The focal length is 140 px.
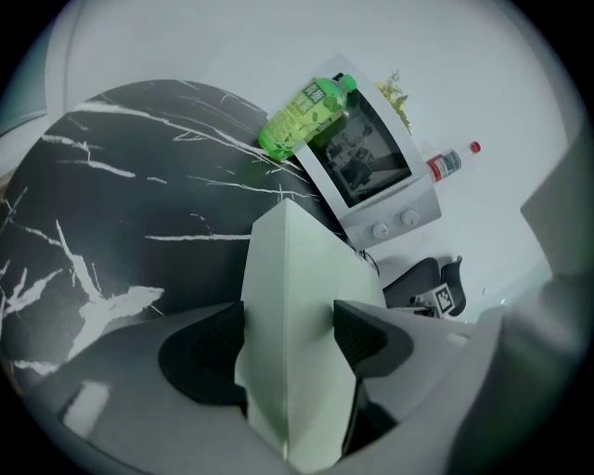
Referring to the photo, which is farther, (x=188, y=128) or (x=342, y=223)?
(x=342, y=223)

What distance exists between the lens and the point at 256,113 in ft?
1.014

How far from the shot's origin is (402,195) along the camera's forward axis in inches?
9.97

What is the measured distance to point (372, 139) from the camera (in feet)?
0.801

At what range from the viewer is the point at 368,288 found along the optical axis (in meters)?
0.166

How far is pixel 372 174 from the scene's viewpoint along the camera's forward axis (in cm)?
27.7

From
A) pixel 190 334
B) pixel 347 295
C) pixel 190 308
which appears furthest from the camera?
pixel 347 295

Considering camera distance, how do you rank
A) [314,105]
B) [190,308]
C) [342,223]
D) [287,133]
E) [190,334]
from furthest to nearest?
[342,223] → [287,133] → [314,105] → [190,308] → [190,334]

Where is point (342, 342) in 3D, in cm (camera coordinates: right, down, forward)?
(3.2, 7.5, 8.1)

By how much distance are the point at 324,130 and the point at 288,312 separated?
1.152ft

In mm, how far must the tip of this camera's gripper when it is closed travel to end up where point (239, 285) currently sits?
56

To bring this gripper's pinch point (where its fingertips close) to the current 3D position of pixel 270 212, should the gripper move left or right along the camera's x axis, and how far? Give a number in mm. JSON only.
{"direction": "left", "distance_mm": 30}

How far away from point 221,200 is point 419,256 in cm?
92.8

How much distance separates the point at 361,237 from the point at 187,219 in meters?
0.365

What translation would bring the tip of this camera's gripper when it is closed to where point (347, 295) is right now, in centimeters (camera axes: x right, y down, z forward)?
(4.2, 0.5, 1.4)

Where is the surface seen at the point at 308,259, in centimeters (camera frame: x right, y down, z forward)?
(1.0, 1.8, 10.6)

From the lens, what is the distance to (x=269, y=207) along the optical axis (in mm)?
193

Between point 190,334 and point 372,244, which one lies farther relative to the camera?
point 372,244

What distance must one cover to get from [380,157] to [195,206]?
1.121ft

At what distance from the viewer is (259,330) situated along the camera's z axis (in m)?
0.081

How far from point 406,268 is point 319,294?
0.871m

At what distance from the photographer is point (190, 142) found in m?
0.128

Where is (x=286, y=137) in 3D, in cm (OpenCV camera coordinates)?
(-1.7, -17.6, 22.2)

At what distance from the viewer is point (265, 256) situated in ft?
0.341

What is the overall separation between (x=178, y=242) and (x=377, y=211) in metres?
0.351

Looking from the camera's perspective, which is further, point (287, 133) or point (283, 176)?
point (283, 176)

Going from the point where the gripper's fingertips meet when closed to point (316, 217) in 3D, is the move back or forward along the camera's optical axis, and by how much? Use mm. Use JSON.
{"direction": "forward", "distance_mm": 192}
